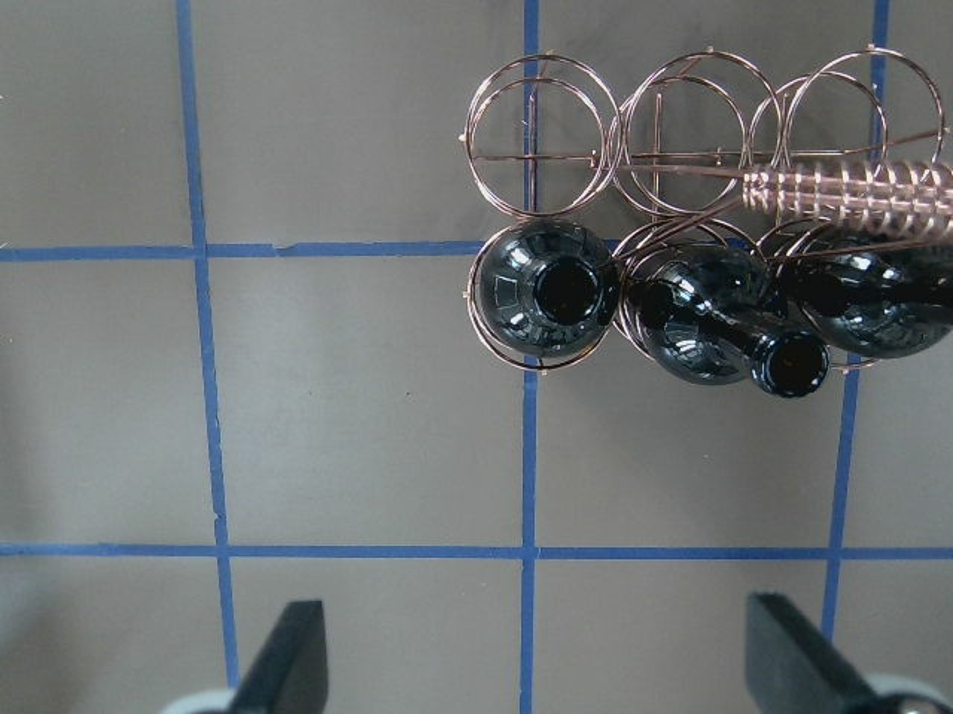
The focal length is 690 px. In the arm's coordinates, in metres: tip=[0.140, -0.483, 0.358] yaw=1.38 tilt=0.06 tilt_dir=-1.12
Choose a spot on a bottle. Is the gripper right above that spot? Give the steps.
Bottle: pixel (703, 311)
Spot straight below the gripper: (518, 373)
Offset right in the picture ~ 0.085 m
Offset up in the picture ~ 0.058 m
Picture right, in the arm's axes = (cos(yaw), sin(yaw)) = (cos(1.38), sin(1.38)) = (0.190, 0.982)
Picture up, in the arm's axes = (-sin(yaw), cos(yaw)) = (-0.982, 0.190)
Move = offset right * picture right + offset up * picture up = 0.085 * (0.190, 0.982) + 0.058 * (-0.982, 0.190) = (-0.041, 0.094) m
Goal = tip + move = (0.140, -0.483) + (-0.041, 0.094) = (0.099, -0.389) m
Distance to move = sqrt((-0.041)**2 + 0.094**2) = 0.103 m
Lined up (within 0.02 m)? 0.103 >= 0.02, so no
